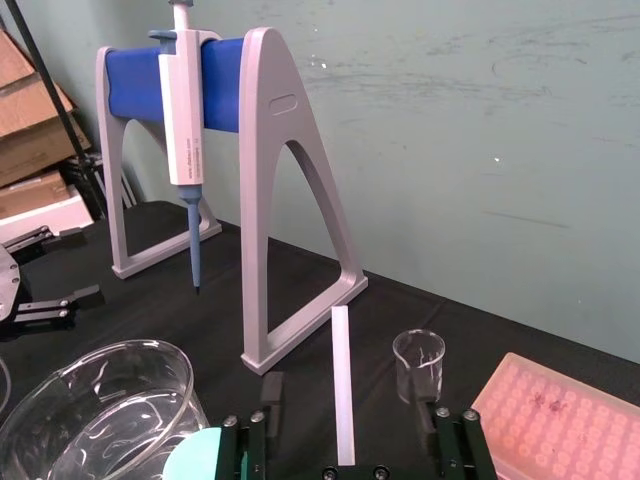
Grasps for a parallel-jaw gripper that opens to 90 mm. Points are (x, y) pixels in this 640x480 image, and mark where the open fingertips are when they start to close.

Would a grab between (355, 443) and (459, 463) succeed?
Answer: No

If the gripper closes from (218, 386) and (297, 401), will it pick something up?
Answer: No

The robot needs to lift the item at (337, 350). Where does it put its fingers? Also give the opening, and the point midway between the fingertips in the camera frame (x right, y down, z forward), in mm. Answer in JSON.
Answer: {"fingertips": [[311, 393], [378, 390]], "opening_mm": 29, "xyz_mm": [9, 62, 168]}

